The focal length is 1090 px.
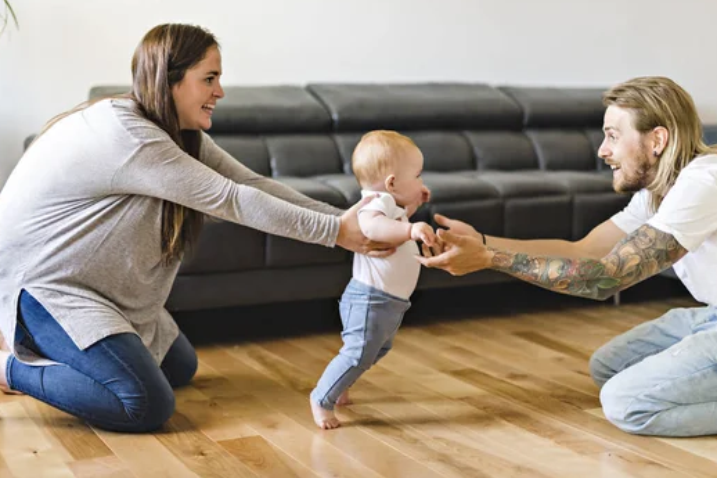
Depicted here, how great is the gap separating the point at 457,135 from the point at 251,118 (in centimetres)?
97

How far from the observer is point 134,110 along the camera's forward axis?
2819mm

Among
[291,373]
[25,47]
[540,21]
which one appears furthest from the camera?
[540,21]

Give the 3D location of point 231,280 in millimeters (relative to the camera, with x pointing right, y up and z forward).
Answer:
(-441, -144, 3789)

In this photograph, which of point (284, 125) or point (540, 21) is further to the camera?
point (540, 21)

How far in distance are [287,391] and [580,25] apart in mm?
3116

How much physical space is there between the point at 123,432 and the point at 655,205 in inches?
59.9

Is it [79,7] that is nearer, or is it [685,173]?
[685,173]

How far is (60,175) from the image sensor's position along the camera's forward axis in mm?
2797

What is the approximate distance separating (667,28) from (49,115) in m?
3.23

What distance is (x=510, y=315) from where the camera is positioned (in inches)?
171

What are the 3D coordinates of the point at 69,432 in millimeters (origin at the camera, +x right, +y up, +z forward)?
(-739, -496, 2798)

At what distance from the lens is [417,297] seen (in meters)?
4.50

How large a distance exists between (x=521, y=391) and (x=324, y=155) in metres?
1.58

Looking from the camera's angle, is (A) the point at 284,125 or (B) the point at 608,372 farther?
(A) the point at 284,125

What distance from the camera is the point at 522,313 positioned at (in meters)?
4.36

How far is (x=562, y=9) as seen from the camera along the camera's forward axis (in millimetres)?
5497

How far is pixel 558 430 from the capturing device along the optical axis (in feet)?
9.28

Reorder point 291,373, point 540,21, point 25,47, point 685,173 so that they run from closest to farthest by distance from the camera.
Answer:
1. point 685,173
2. point 291,373
3. point 25,47
4. point 540,21

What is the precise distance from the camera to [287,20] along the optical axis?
4.87 m

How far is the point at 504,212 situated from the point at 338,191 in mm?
691

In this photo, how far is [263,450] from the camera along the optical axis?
8.69 feet

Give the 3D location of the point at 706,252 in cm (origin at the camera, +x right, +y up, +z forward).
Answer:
(90, -4, 279)
